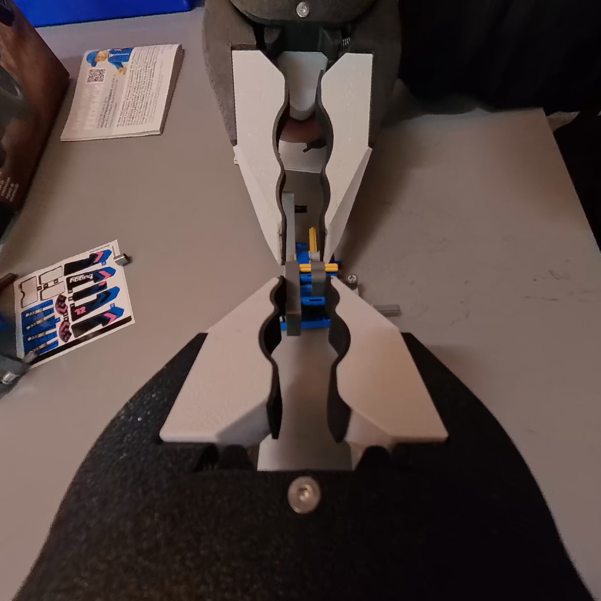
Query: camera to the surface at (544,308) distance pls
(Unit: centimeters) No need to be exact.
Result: 17
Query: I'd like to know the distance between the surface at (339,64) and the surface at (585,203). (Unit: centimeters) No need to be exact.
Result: 21
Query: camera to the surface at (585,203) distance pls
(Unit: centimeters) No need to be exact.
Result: 20
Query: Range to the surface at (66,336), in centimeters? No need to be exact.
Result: 20
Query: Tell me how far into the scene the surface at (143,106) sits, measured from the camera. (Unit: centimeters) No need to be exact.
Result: 28
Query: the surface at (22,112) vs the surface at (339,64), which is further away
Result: surface at (22,112)
